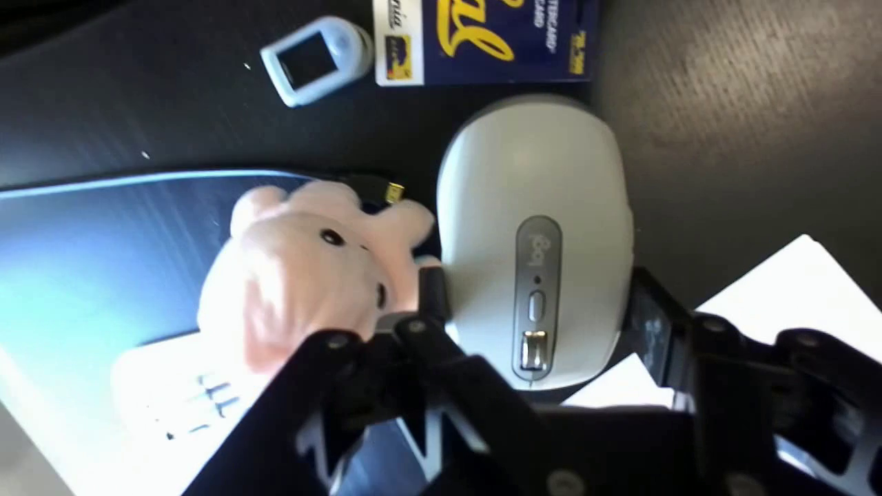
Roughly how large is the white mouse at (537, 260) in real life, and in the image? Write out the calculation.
Actual size ≈ 9.4 cm
Edge pixels: (524, 96), (548, 388)
Size in the image = √((548 − 524)² + (388 − 96)²) = 293 px
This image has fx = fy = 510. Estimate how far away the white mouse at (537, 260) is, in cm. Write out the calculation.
Distance = focal length × actual size / size in the image = 510 × 9.4 / 293 = 16.4 cm
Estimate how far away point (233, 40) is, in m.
0.337
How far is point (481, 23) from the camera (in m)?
0.306
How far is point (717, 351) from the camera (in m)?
0.114
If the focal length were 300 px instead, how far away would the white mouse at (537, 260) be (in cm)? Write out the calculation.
Distance = focal length × actual size / size in the image = 300 × 9.4 / 293 = 9.6 cm
